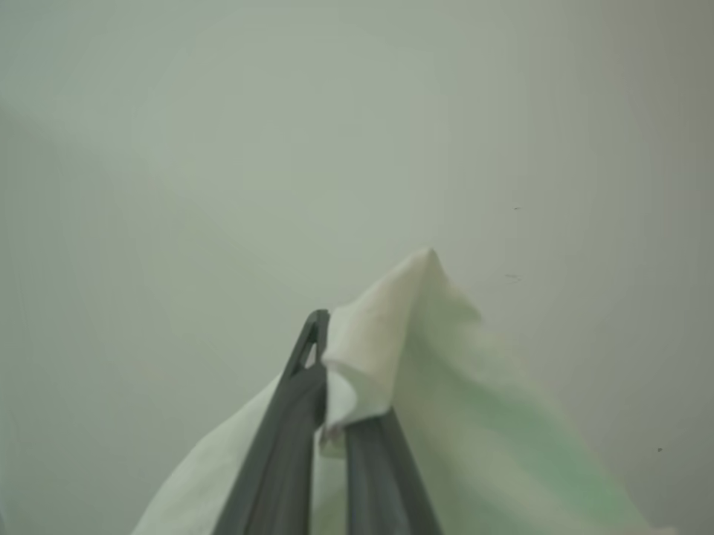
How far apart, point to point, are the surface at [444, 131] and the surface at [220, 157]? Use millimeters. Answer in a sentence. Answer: The actual distance between the surface at [444, 131] and the surface at [220, 157] is close to 386 millimetres.
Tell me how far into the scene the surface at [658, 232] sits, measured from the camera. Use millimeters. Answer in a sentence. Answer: In this image, the depth of the surface at [658, 232] is roughly 509 millimetres.
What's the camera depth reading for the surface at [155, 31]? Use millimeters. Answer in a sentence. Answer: The range from the camera to the surface at [155, 31] is 698 millimetres.
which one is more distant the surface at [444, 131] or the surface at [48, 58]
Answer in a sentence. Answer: Of the two, the surface at [444, 131] and the surface at [48, 58], the farther is the surface at [48, 58].
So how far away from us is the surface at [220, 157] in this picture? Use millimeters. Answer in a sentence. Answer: The camera's distance to the surface at [220, 157] comes out to 660 millimetres.
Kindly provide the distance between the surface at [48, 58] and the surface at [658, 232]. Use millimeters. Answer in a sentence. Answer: The segment joining the surface at [48, 58] and the surface at [658, 232] has a length of 1152 millimetres.
